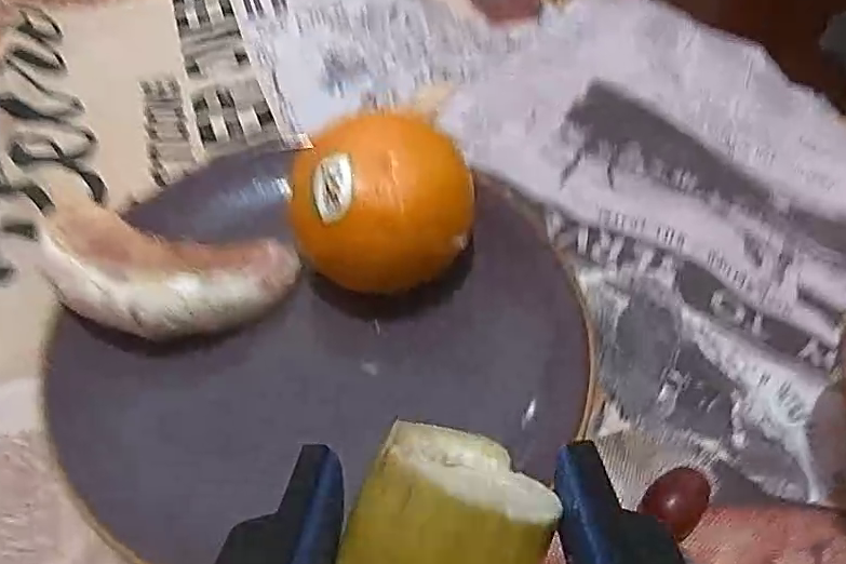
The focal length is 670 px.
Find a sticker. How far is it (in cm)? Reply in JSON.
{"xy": [334, 188], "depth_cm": 21.5}
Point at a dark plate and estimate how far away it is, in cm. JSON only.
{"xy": [192, 462], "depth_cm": 19.6}
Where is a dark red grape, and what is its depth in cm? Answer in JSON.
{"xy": [676, 497], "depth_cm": 18.4}
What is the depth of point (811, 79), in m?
1.524
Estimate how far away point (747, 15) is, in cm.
173.0
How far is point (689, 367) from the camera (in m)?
0.229
